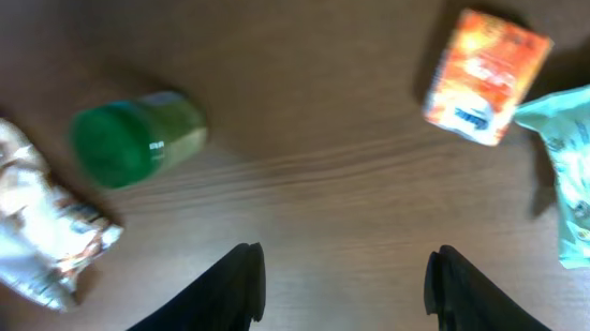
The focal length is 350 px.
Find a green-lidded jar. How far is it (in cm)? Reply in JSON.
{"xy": [139, 134], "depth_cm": 26.7}
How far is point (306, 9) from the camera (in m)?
0.269
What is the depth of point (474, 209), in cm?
27.8
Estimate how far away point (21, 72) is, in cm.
39.2
